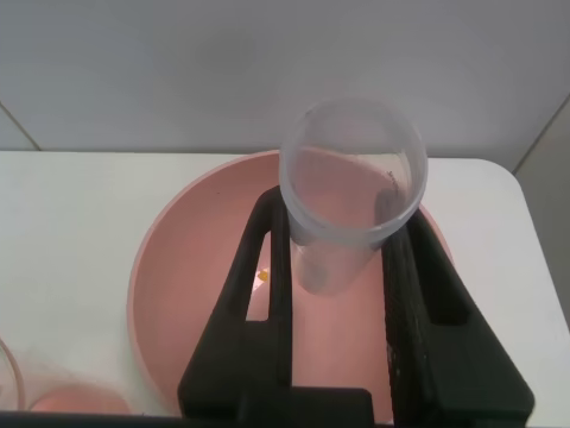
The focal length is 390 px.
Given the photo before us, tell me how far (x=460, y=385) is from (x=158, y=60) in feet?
0.810

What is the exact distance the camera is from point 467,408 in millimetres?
62

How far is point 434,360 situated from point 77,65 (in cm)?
27.3

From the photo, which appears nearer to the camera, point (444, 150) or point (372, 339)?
point (372, 339)

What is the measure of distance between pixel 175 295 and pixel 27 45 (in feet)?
0.598

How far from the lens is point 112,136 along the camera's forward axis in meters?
0.309

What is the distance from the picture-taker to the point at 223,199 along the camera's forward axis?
0.724ft

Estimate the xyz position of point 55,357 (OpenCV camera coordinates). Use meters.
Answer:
(-0.137, 0.085, 0.233)

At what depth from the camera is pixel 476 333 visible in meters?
0.075

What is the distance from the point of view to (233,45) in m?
0.235

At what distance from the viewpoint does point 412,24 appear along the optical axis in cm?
21.7

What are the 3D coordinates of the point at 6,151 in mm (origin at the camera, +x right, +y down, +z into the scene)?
(-230, -52, 327)

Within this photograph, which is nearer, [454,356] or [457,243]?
[454,356]

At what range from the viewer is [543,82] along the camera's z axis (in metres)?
0.245

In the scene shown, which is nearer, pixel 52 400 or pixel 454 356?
pixel 454 356

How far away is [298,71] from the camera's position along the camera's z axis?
0.249 metres

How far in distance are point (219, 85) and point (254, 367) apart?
0.734ft
